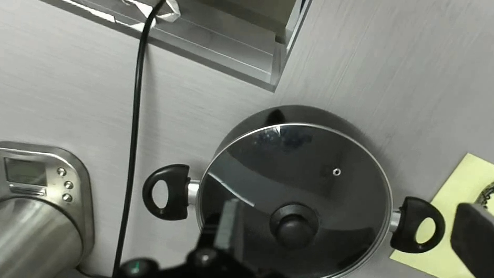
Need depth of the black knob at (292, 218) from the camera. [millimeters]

Roughly 446 millimeters.

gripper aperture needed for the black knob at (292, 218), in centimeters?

Roughly 5.6 centimeters.

